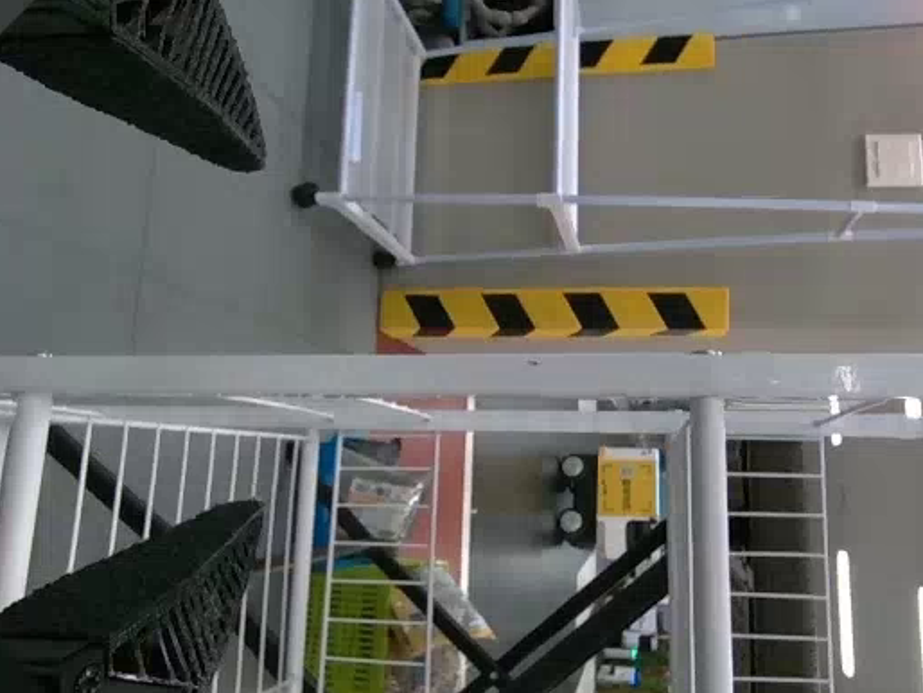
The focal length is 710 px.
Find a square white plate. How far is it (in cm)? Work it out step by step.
Location: (896, 160)
Edges: (893, 133), (893, 189)
Apparent size = 189 − 133 = 56 px
True size ≈ 12.6 cm
Depth = focal length × true size / apparent size = 710 × 12.6 / 56 = 159.8 cm
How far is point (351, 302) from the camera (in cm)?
161.6
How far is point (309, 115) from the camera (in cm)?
146.4
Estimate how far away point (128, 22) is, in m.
0.095
